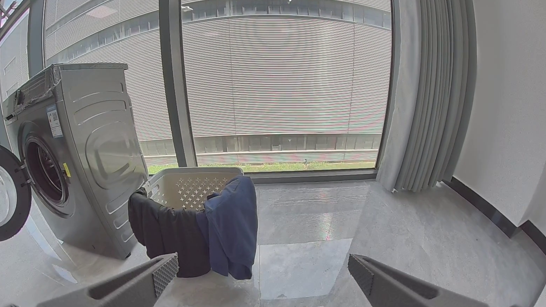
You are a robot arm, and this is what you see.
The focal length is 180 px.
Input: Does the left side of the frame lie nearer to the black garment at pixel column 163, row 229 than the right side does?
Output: yes
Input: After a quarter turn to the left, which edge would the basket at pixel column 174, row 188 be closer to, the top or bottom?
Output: bottom
